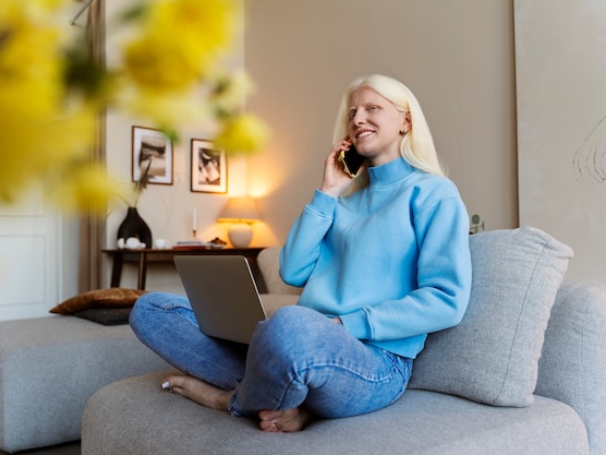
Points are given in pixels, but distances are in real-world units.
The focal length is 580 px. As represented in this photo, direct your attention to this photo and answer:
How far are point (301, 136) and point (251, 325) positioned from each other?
328cm

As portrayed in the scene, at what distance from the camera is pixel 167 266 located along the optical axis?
16.0 ft

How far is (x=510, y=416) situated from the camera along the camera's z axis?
125 centimetres

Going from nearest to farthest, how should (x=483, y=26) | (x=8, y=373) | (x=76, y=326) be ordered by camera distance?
(x=8, y=373), (x=76, y=326), (x=483, y=26)

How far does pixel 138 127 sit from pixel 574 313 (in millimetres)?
3687

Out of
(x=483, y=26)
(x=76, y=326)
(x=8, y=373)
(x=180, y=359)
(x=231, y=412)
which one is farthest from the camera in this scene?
(x=483, y=26)

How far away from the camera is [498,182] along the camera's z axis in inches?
120

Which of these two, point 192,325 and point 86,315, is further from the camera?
point 86,315

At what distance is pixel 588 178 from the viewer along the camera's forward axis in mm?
2611

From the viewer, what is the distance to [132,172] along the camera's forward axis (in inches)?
181

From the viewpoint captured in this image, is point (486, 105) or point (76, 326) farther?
point (486, 105)

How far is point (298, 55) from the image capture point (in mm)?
4535

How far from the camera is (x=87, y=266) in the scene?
470cm

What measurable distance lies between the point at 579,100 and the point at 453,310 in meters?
1.79

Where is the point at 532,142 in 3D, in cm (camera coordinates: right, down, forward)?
(112, -42, 283)

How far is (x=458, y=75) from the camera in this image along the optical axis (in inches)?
128

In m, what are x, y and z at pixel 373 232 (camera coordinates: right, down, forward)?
(0.18, 0.01, 1.50)

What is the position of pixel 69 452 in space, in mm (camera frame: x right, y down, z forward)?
(-847, 813, 2087)

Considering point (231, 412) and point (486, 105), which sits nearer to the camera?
point (231, 412)

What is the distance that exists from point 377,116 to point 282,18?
11.0 feet

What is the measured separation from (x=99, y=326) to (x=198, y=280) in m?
1.22

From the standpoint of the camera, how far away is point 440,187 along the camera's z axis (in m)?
1.50

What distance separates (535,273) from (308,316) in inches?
23.4
